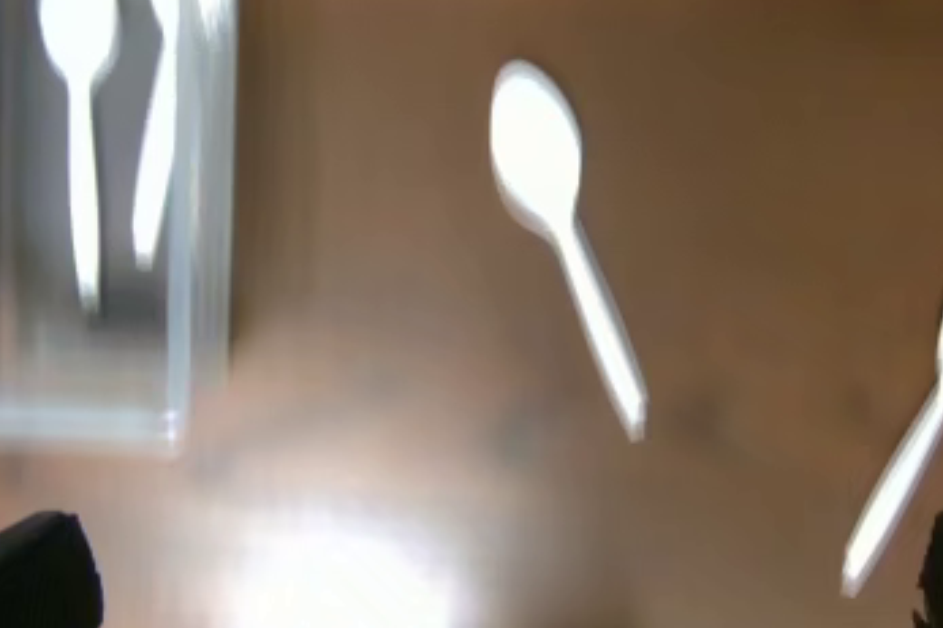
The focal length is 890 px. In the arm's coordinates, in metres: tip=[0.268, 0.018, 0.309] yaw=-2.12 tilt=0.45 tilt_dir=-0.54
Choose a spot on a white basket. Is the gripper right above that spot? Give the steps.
White basket: at (207, 180)
Spot straight below the gripper: (498, 345)
Offset right in the picture ~ -0.134 m
Offset up in the picture ~ 0.075 m
Picture right, in the arm's axes = (cos(yaw), sin(yaw)) = (cos(-2.12), sin(-2.12)) = (-0.522, -0.853)
Picture up, in the arm's axes = (-sin(yaw), cos(yaw)) = (0.853, -0.522)
Move = offset right * picture right + offset up * picture up = -0.134 * (-0.522, -0.853) + 0.075 * (0.853, -0.522) = (0.134, 0.075) m
New position = tip + move = (0.268, 0.018) + (0.134, 0.075) = (0.402, 0.093) m
Distance to move = sqrt(0.134**2 + 0.075**2) = 0.154 m
Lined up (within 0.02 m)? 0.154 >= 0.02, so no
